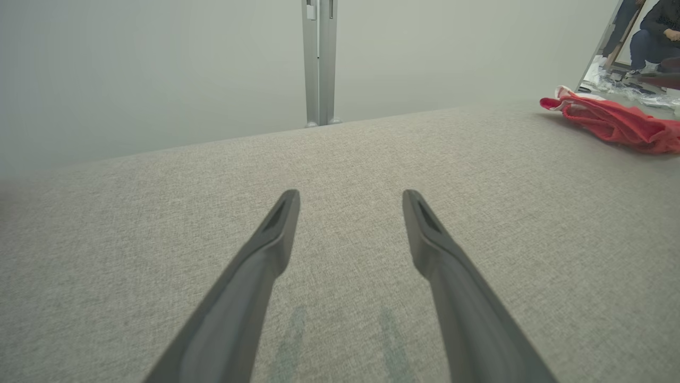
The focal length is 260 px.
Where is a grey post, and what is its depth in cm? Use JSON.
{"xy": [324, 64], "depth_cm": 60.0}
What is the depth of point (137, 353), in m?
0.121
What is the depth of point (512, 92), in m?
0.888
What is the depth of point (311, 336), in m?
0.131
